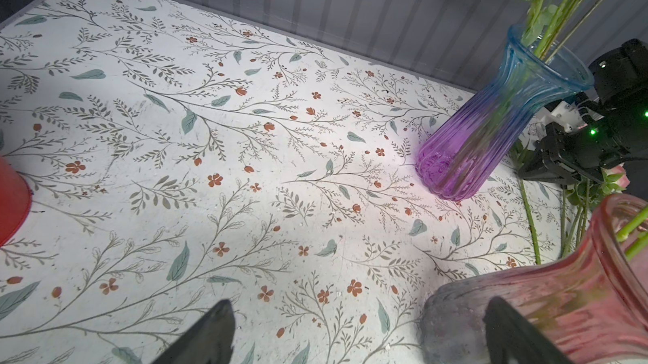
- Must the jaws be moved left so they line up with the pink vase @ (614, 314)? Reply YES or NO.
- NO.
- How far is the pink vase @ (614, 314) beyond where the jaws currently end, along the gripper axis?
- 31 mm.
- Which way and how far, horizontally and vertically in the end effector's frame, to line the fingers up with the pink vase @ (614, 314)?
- 135 mm right / 45 mm down.
